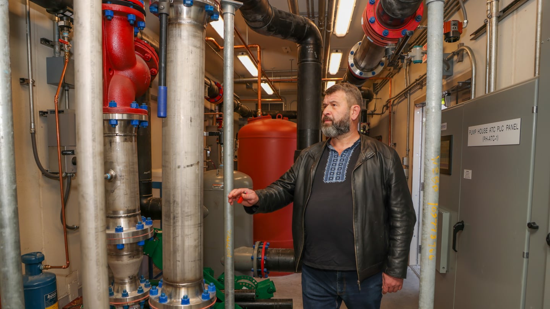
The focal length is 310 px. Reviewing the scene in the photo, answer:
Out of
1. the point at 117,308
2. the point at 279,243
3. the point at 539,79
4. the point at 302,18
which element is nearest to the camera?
the point at 539,79

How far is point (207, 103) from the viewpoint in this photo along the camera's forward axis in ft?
22.5

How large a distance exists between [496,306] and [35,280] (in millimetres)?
2401

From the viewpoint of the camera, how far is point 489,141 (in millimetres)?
1604

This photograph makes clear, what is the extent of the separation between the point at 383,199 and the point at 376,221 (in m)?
0.11

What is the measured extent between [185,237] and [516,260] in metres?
1.48

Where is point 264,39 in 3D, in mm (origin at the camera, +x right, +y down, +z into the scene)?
(-166, -1880, 5004)

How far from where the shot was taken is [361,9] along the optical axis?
12.8 feet

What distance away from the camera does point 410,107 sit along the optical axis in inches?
164

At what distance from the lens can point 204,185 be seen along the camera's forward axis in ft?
8.77

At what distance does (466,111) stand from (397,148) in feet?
10.3

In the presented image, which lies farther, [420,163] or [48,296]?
[420,163]

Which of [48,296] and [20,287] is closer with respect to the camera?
[20,287]

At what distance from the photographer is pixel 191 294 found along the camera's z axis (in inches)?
52.8

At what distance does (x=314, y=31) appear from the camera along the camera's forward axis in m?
3.12

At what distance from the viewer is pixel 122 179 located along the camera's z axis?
1.45m

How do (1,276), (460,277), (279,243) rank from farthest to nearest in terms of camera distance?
(279,243), (460,277), (1,276)

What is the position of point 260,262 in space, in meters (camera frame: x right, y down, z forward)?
(-0.10, 0.72, 2.04)

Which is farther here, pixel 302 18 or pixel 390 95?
pixel 390 95

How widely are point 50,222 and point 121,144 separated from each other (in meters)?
1.30

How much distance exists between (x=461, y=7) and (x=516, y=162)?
124cm

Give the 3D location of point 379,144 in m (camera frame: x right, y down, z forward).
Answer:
(0.53, -0.05, 1.55)

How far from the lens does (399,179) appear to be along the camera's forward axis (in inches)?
56.6
